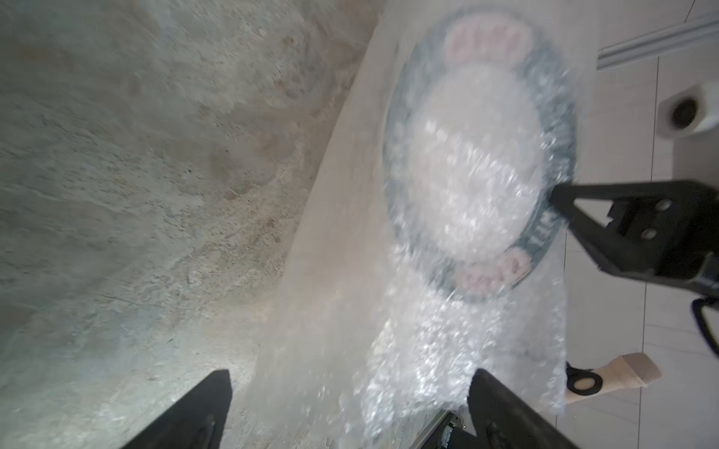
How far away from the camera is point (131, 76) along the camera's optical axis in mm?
124

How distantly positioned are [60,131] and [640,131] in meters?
0.87

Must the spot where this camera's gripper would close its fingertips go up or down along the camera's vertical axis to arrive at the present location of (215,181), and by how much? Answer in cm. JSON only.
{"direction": "up", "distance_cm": 7.8}

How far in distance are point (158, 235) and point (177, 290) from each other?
0.03 metres

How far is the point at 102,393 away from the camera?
0.392ft

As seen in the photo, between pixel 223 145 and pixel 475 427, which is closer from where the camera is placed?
pixel 475 427

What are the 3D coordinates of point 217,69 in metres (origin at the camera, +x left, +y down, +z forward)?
(0.083, -0.091, 0.153)

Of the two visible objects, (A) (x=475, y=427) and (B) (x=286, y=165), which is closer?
(A) (x=475, y=427)

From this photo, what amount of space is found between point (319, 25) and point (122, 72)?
0.499 ft

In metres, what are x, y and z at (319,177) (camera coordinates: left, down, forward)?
(0.029, -0.041, 0.214)

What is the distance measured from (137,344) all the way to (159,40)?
14.8 centimetres

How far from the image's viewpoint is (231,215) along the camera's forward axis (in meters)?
0.16

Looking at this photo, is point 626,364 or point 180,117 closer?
point 180,117

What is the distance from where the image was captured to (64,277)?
0.360ft

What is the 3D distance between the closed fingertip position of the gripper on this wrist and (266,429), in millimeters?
140

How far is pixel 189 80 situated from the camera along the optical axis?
142 millimetres

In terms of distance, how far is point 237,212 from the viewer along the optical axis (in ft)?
0.54

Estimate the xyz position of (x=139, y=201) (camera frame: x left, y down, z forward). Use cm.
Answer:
(10.9, -1.3, 12.8)

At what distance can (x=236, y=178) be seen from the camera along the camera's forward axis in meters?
0.16

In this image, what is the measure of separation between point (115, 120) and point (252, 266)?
10.1 centimetres

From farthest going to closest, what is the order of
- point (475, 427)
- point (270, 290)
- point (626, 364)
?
point (626, 364), point (270, 290), point (475, 427)

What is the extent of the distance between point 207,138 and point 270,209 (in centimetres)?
5.7

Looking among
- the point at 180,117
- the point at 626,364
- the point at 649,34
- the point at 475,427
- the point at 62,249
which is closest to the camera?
the point at 475,427

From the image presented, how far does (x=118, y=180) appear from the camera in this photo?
0.400 feet

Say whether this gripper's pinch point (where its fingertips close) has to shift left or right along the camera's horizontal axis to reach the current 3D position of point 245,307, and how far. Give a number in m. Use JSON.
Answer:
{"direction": "left", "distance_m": 0.073}

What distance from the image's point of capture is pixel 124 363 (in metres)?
0.12

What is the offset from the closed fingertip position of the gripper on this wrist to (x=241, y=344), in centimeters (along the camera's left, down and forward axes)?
(7.5, 2.2, 7.4)
